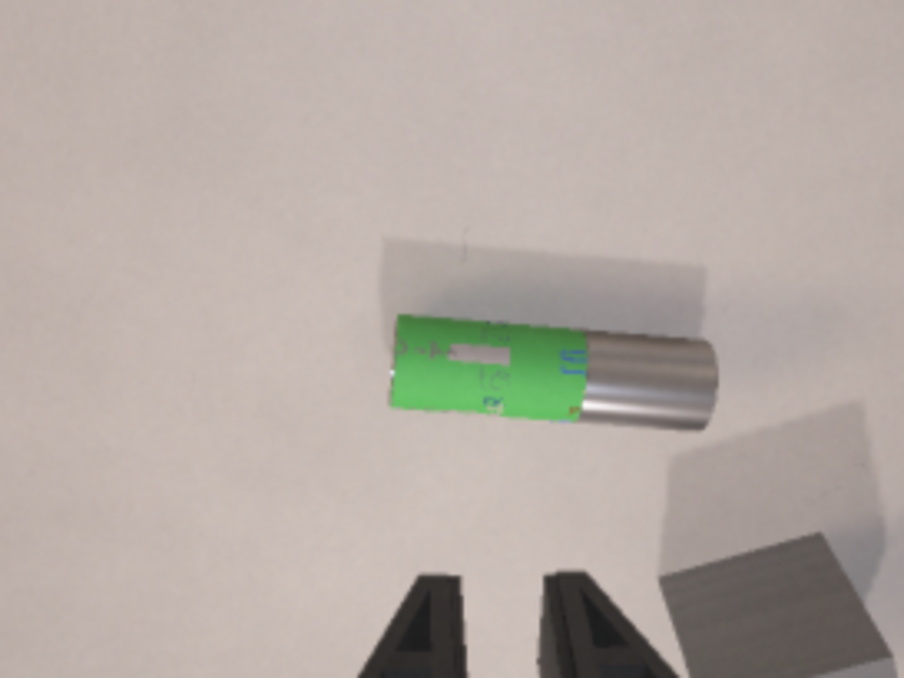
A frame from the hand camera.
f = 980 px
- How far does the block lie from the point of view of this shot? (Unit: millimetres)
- about 222mm
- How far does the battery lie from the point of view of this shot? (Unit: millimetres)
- about 209mm
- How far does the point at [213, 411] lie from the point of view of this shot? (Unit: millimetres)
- about 236mm
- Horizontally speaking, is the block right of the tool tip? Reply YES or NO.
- YES
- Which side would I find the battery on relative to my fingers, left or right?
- right
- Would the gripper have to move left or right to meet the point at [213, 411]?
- left
